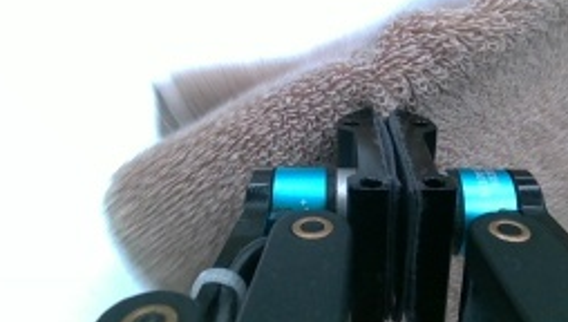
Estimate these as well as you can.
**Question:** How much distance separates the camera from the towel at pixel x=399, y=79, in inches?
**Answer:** 4.6

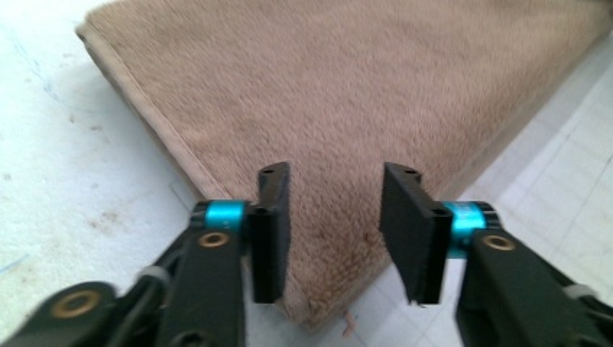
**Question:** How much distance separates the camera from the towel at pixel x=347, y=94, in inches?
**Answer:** 6.1

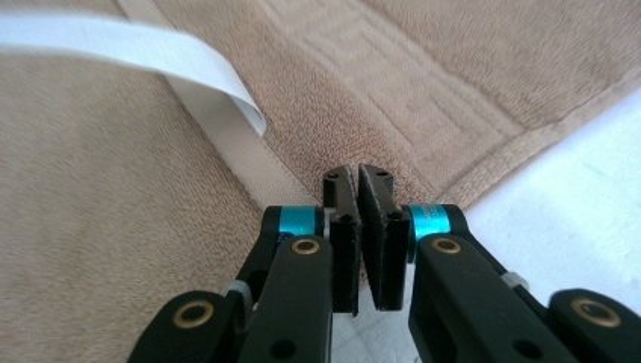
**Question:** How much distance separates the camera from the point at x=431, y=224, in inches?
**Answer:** 3.1

